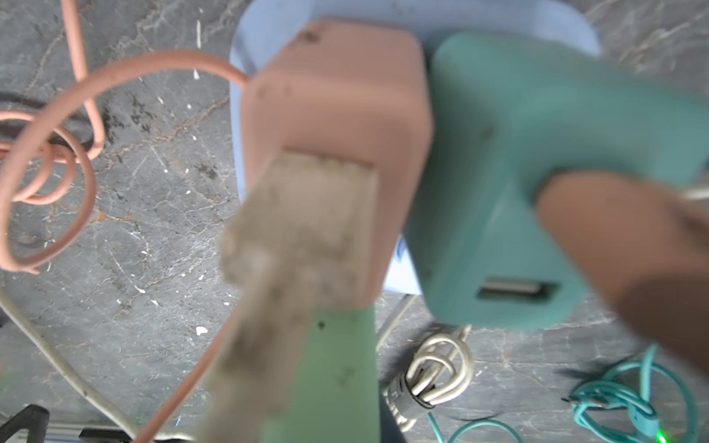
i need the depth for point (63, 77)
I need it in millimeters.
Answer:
107
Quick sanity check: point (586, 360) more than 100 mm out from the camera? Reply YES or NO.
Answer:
YES
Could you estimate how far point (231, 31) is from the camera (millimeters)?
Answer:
98
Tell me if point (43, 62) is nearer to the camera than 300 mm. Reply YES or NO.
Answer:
YES
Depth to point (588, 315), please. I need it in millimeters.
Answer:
177
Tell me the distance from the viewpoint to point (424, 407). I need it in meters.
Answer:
0.210
